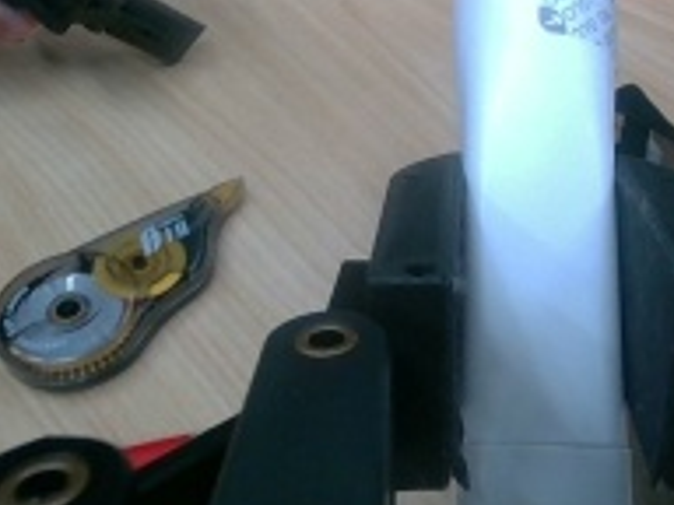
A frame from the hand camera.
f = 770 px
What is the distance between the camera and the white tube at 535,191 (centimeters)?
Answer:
9.4 centimeters
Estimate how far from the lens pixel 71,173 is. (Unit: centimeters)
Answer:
33.1 centimeters
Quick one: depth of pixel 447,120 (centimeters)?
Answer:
34.5 centimeters
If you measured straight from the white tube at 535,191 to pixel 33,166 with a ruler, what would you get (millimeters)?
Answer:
284 millimeters
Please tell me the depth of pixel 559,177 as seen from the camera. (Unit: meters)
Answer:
0.094 meters
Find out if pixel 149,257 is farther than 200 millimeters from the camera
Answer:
yes
